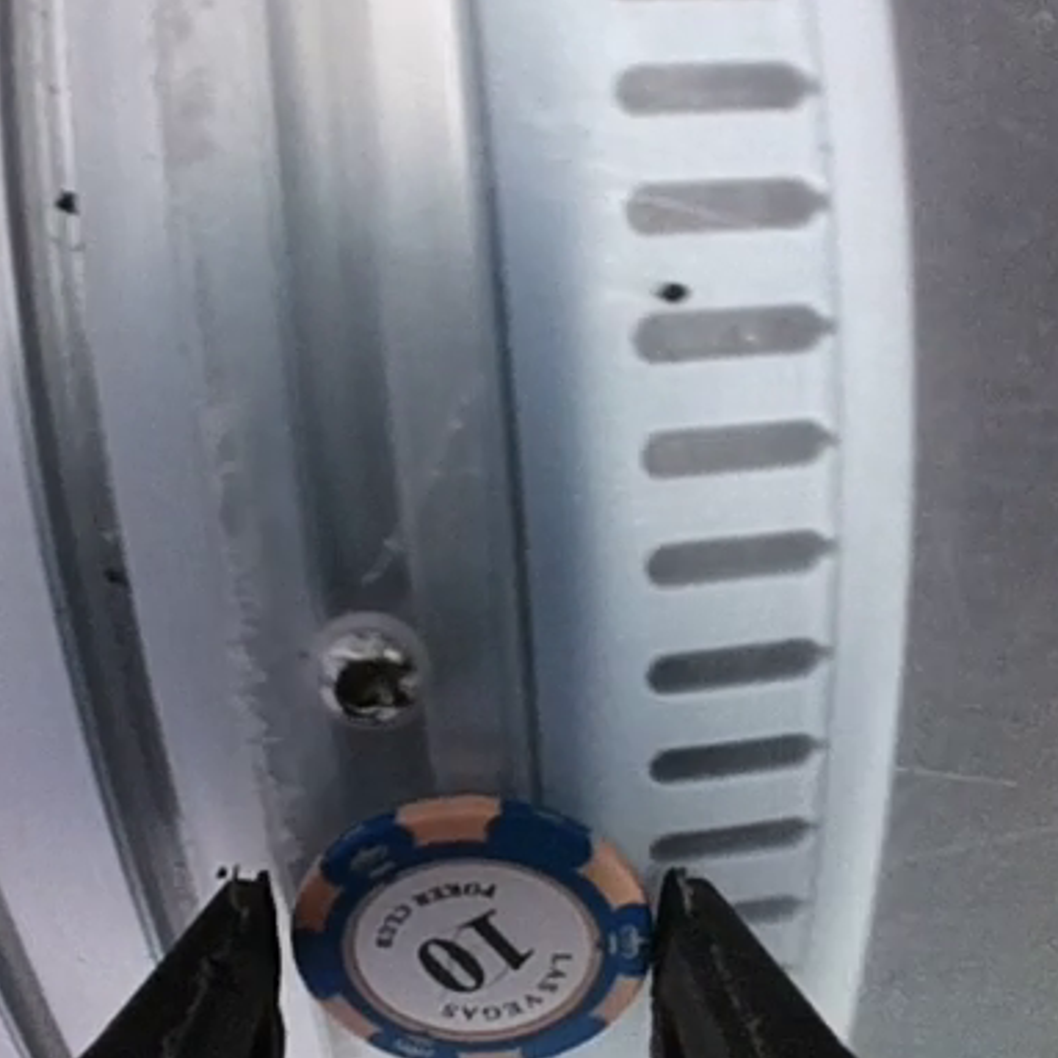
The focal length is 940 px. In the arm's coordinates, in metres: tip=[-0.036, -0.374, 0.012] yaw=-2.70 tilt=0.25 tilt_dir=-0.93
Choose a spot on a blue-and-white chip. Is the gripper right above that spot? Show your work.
Blue-and-white chip: pixel (468, 929)
Spot straight below the gripper: (467, 923)
Gap right in the picture ≈ 0.001 m
Gap up in the picture ≈ 0.006 m
Picture right, in the arm's axes = (cos(yaw), sin(yaw)) = (cos(-2.70), sin(-2.70)) = (-0.904, -0.427)
Picture up, in the arm's axes = (-sin(yaw), cos(yaw)) = (0.427, -0.904)
Move = gap right * picture right + gap up * picture up = 0.001 * (-0.904, -0.427) + 0.006 * (0.427, -0.904) = (0.002, -0.006) m
Target = tip + move = (-0.036, -0.374) + (0.002, -0.006) = (-0.034, -0.380) m
Distance to move = sqrt(0.002^2 + (-0.006)^2) = 0.006 m
Lined up (within 0.02 m)? 0.006 < 0.02, so yes
